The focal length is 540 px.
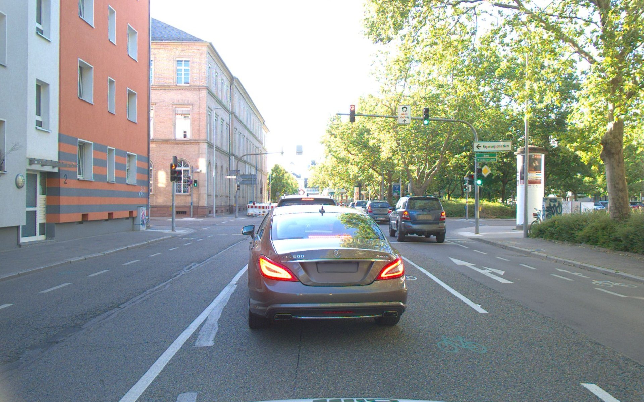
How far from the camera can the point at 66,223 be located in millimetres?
18262

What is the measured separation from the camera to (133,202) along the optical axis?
981 inches

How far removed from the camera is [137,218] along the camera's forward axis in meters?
25.6

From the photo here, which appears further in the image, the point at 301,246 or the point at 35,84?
the point at 35,84

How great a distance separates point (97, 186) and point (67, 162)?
104 inches

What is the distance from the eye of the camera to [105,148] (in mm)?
21654

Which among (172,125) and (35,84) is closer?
(35,84)

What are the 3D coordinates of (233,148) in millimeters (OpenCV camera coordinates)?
(-9819, -4951, 56587)

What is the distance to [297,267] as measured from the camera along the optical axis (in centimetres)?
564

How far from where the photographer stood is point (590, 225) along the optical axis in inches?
701

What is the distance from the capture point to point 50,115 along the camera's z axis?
17.2 metres

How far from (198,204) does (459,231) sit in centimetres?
2365

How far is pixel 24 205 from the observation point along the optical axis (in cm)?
1557

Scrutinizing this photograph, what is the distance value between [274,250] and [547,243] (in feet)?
53.2

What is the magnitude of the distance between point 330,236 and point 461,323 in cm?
207

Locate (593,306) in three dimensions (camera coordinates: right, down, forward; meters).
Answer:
(4.06, 1.58, 8.24)

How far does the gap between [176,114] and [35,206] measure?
28.0m

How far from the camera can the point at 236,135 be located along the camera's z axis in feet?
194

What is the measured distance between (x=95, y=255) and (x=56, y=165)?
3053mm

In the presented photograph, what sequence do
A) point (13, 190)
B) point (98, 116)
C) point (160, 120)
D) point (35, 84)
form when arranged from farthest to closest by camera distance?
point (160, 120), point (98, 116), point (35, 84), point (13, 190)

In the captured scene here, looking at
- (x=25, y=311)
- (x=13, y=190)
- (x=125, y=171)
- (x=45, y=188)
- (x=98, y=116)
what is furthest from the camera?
(x=125, y=171)

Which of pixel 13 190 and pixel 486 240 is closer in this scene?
pixel 13 190

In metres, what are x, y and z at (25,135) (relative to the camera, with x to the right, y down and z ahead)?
(-8.70, -1.72, 15.59)
